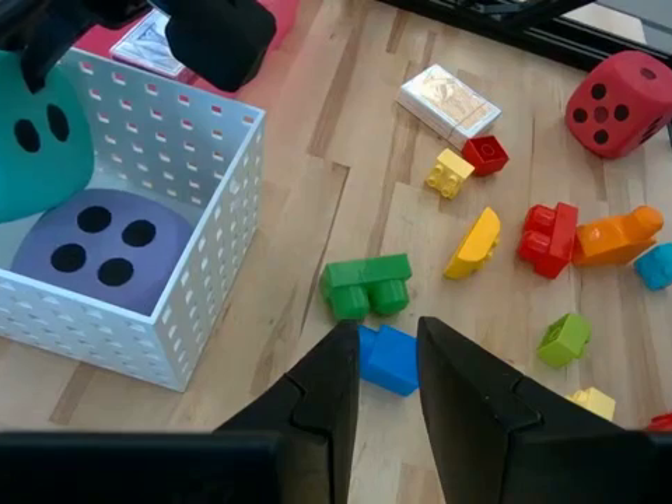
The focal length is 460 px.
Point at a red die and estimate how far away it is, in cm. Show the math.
Pixel: (630, 95)
Edge pixels: (591, 72), (652, 133)
Apparent size = √((652 − 591)² + (133 − 72)²) = 86 px
Physical size ≈ 9.0 cm
Distance = focal length × physical size / apparent size = 460 × 9.0 / 86 = 48.1 cm
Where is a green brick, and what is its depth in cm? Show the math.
Pixel: (567, 335)
Edge pixels: (553, 365), (578, 315)
Apparent size = √((578 − 553)² + (365 − 315)²) = 56 px
Physical size ≈ 4.3 cm
Distance = focal length × physical size / apparent size = 460 × 4.3 / 56 = 35.3 cm
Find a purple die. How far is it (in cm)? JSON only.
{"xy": [101, 247], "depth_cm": 24.2}
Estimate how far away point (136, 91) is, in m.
0.271
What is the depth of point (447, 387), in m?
0.081
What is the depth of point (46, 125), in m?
0.239
